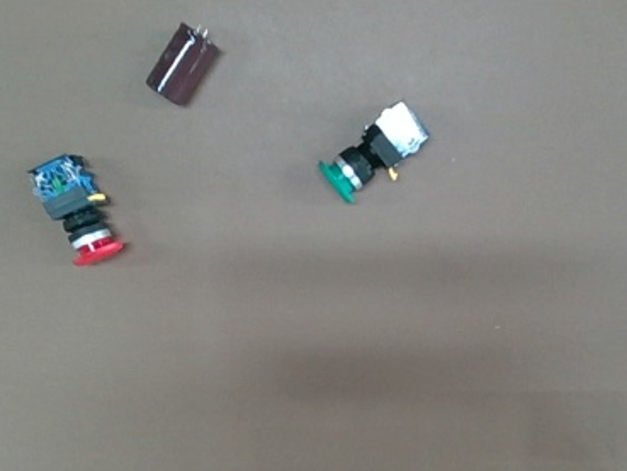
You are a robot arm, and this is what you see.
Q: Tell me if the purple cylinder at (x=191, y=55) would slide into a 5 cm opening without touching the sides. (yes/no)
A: yes
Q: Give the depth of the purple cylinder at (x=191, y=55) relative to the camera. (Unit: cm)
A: 46.4 cm
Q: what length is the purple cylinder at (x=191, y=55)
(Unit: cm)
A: 5.4 cm
